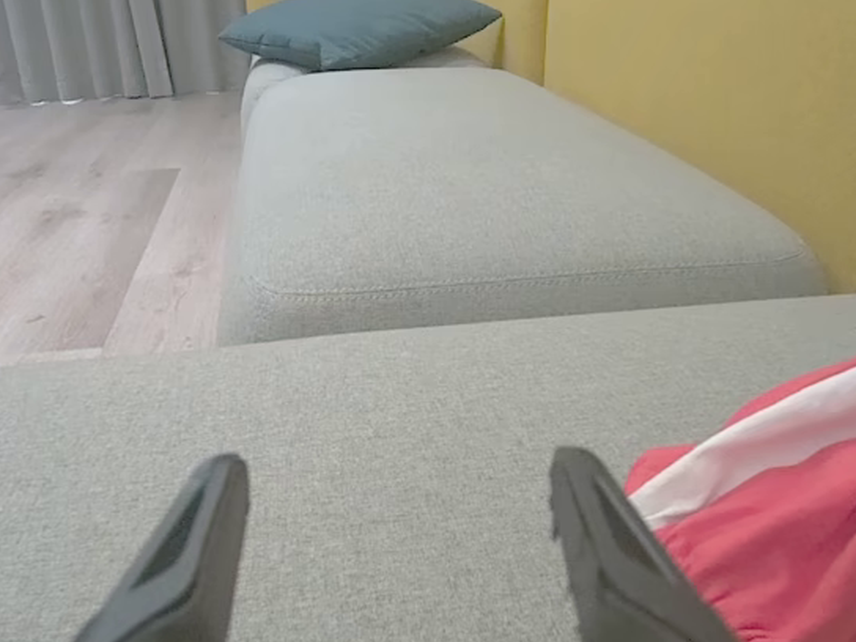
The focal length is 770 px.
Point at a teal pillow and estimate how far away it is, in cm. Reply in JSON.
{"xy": [376, 22], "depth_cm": 160.6}
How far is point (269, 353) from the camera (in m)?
0.482
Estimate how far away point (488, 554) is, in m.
0.294
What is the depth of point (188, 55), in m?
3.472
